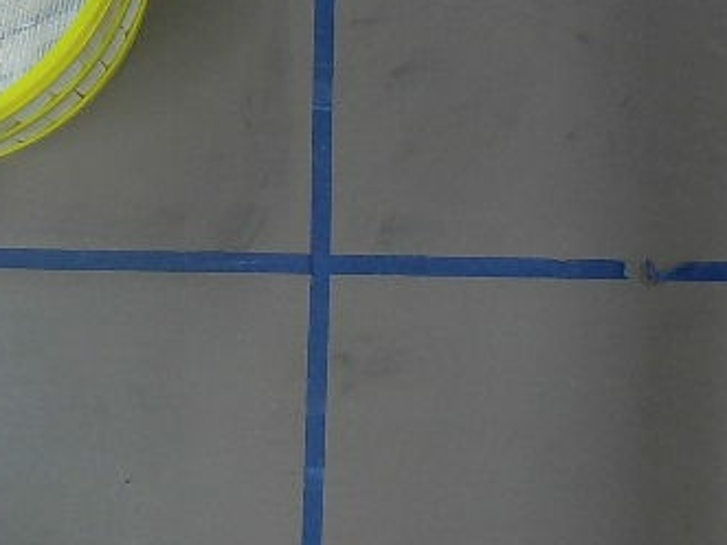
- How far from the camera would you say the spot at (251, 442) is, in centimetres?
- 50.2 centimetres
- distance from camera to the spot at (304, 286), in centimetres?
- 50.2 centimetres
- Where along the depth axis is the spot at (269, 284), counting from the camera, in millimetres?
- 499 millimetres
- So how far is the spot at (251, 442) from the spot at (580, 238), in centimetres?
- 19.4 centimetres
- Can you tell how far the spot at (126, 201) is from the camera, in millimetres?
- 486 millimetres
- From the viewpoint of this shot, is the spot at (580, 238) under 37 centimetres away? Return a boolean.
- false
